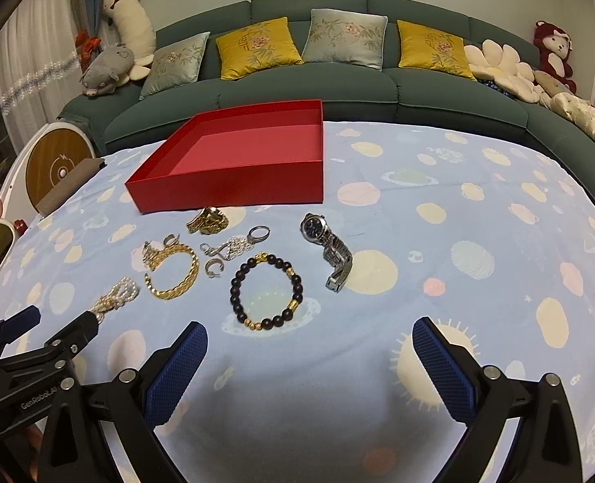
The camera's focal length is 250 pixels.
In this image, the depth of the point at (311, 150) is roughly 13.8 inches.
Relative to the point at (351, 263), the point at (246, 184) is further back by 2.2 inches.
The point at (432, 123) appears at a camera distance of 32.5 inches.
